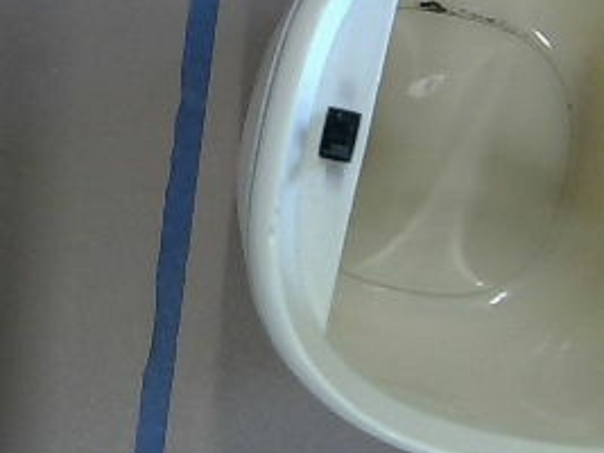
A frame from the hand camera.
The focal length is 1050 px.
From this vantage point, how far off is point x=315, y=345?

0.236 m

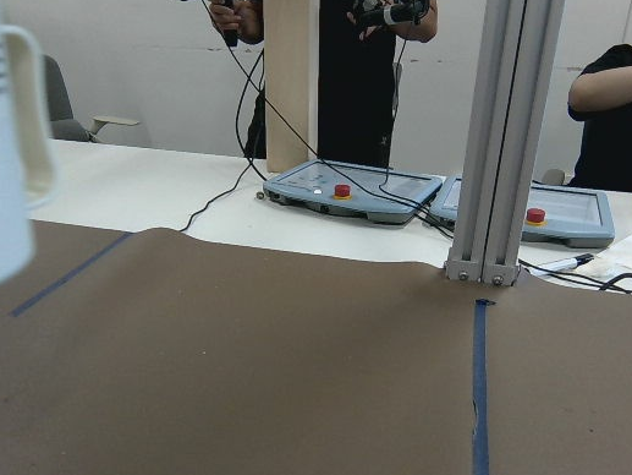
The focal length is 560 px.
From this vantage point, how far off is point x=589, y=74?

1.382 m

